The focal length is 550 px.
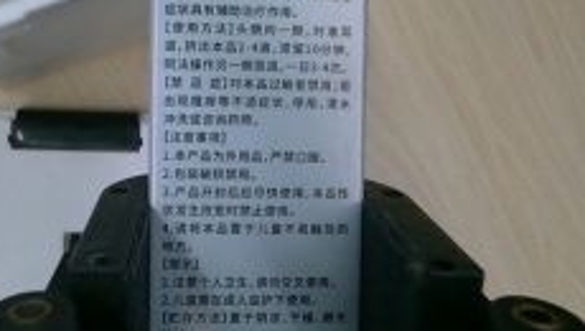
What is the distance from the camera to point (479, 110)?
391 mm

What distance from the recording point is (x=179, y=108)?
0.286 ft

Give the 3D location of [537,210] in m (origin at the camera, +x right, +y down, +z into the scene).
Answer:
(0.160, 0.030, 0.401)

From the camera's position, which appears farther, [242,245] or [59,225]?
[59,225]

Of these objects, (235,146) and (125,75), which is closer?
(235,146)

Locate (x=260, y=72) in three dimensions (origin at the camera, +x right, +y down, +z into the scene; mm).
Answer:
(-5, -15, 90)

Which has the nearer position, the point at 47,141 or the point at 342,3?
the point at 342,3

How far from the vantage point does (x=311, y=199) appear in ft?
0.30

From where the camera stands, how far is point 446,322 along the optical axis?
0.250 ft

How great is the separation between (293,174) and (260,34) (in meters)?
0.02

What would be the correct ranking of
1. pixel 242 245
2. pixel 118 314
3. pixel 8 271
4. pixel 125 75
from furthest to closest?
pixel 125 75
pixel 8 271
pixel 242 245
pixel 118 314

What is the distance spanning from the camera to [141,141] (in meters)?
0.29

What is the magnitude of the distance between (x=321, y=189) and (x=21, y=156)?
235 millimetres

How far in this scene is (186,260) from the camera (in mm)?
87

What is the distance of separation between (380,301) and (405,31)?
12.41 inches

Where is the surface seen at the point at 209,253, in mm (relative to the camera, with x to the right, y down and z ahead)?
(-13, 14, 88)

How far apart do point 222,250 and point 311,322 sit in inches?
0.73

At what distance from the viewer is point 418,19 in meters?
0.38

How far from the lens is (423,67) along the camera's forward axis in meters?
0.38

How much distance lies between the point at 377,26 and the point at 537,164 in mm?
143

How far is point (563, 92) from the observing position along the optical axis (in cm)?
41.2

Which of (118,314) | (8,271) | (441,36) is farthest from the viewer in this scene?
(441,36)
